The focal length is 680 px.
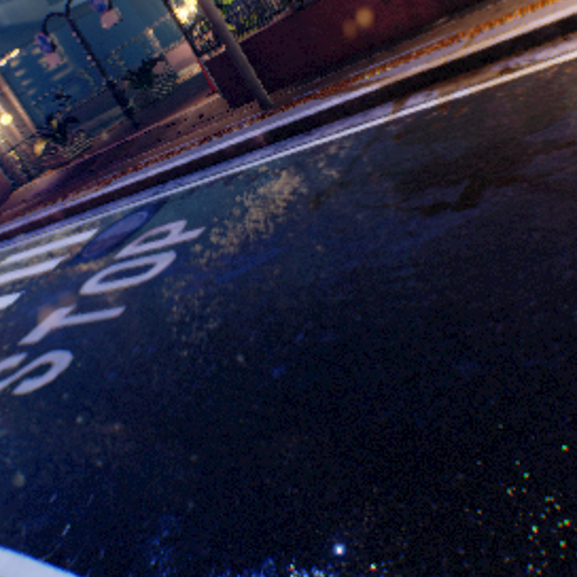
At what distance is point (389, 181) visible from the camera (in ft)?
18.1

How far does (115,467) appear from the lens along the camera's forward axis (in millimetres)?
4071

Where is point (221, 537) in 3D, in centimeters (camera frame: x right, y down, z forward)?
(-30, 102, 314)

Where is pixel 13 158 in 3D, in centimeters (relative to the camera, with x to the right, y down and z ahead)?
(-787, -371, 1852)

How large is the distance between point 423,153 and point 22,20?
44.5 metres

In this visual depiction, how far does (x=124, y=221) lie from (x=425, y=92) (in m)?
4.70

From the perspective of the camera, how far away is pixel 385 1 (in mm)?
8711

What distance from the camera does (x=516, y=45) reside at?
6368 millimetres

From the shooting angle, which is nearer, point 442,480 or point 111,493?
point 442,480

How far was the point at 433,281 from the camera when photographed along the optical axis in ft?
12.9

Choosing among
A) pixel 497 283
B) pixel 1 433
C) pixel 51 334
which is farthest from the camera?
pixel 51 334

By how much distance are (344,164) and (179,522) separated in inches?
156

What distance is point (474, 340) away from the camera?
131 inches

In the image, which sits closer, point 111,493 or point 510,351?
point 510,351

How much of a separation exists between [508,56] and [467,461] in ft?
16.1

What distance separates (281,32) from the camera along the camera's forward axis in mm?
9823

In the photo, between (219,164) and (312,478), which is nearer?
(312,478)

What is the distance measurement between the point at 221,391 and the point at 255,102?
7594 millimetres

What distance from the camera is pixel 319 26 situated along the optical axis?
9.44 meters

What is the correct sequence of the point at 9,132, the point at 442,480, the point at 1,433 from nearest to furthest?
1. the point at 442,480
2. the point at 1,433
3. the point at 9,132

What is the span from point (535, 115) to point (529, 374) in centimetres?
278

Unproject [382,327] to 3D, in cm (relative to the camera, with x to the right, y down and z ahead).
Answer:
(49, 18, 381)

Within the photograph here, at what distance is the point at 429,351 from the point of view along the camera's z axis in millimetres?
3436
